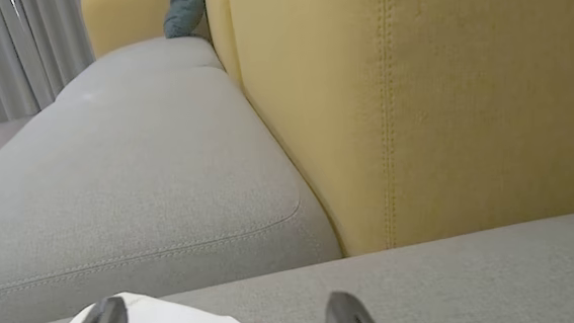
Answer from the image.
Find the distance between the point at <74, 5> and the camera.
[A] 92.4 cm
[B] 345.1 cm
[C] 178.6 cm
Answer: B
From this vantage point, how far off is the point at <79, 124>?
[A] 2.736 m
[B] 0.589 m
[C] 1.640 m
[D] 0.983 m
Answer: D
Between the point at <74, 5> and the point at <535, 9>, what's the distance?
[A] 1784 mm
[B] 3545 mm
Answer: B
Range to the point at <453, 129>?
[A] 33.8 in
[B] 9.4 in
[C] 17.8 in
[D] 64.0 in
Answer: C
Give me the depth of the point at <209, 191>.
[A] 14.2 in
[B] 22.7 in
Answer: B
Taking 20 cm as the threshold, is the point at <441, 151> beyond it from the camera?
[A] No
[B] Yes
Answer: B
